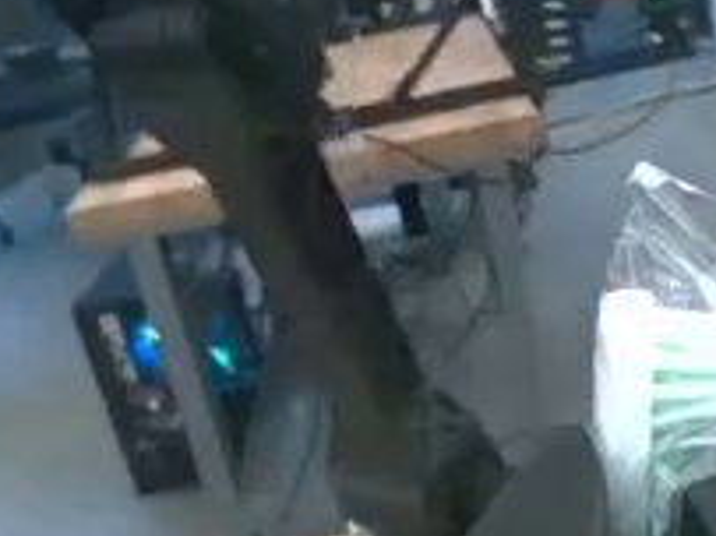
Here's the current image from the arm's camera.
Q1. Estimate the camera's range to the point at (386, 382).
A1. 0.55 meters.

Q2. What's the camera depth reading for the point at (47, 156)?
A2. 4.72 meters.

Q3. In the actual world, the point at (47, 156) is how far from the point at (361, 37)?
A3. 2.72 meters.

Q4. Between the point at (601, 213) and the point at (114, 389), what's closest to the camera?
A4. The point at (114, 389).

